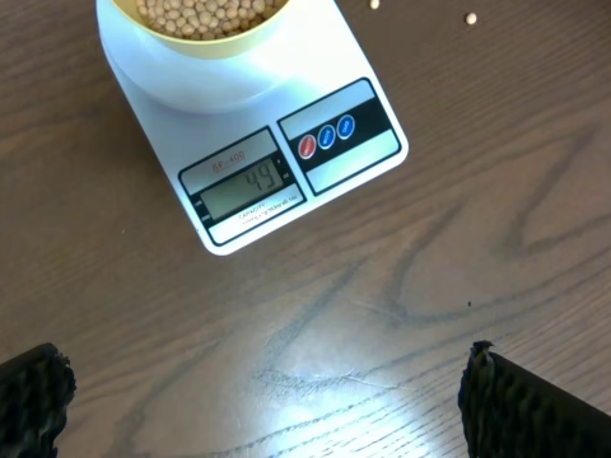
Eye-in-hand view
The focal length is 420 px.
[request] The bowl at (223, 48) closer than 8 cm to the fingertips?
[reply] nope
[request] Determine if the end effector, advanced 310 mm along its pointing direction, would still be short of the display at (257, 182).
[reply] nope
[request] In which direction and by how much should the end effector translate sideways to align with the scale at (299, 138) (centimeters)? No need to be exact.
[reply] Something like 2 cm to the right.
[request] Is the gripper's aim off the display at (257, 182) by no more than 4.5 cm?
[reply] yep
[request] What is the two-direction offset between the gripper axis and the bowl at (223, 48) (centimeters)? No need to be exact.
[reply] It's 3 cm to the left and 6 cm up in the gripper's frame.
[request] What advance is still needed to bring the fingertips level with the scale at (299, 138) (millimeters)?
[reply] Roughly 198 mm.
